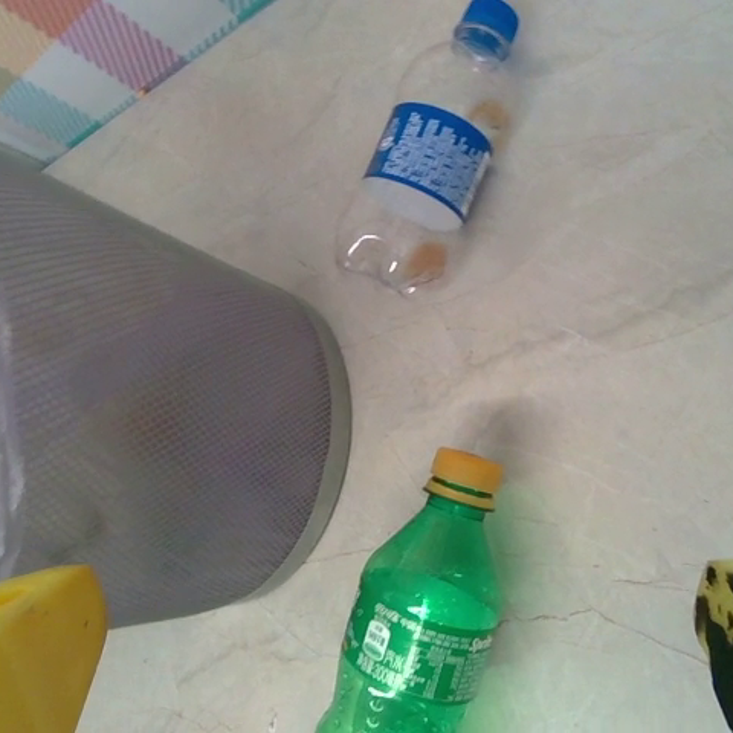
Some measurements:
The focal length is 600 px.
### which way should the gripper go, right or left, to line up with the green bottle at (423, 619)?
Right

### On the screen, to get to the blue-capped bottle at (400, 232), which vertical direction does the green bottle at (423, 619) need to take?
Up

